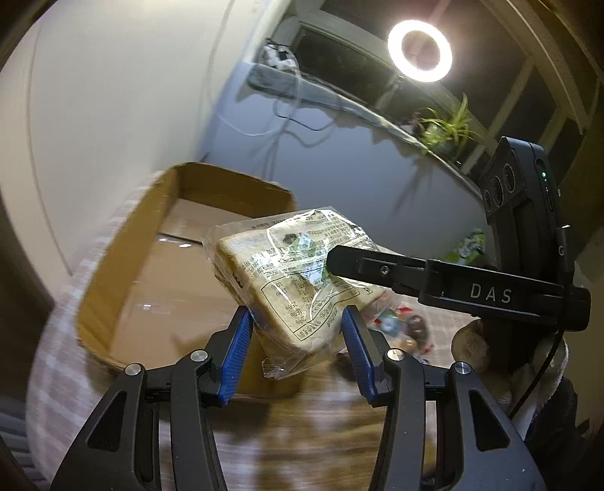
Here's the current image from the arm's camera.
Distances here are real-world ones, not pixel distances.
> Say how far point (317, 252) is from point (291, 231). Roughly is fine. Reply in plain English.
A straight line from point (317, 252) to point (291, 231) would be 2cm long.
> Say how far point (372, 441) is from point (263, 434). Roughly is fine. Reply in plain English.
A straight line from point (372, 441) to point (263, 434) would be 12cm long.
> Say how far point (373, 369) is from point (408, 166). Roughly is fine. Reply in plain English.
A straight line from point (373, 369) to point (408, 166) would be 80cm long.
> Need to know the nearer one: point (317, 252) or point (352, 93). Reply in plain English.
Depth-wise, of point (317, 252) and point (352, 93), the nearer is point (317, 252).
> I want to know how far point (408, 166) is from the camera. Roughly is fine. Reply in plain English.
Measured from the camera, point (408, 166) is 71cm away.
> Tell me how far into the scene point (373, 369) sits, measured from the camera. Roughly is fine. Reply in plain English.
The distance from the camera to point (373, 369) is 7cm.
> Depth reading at point (291, 231)? Roughly is fine. Reply in plain English.
Along the camera's viewing axis, point (291, 231) is 14cm out.
> Check the photo: how much farther is point (372, 441) than point (263, 434)? Roughly is fine. Reply in plain English.
Subtracting the depth of point (263, 434) from that of point (372, 441) gives 2cm.
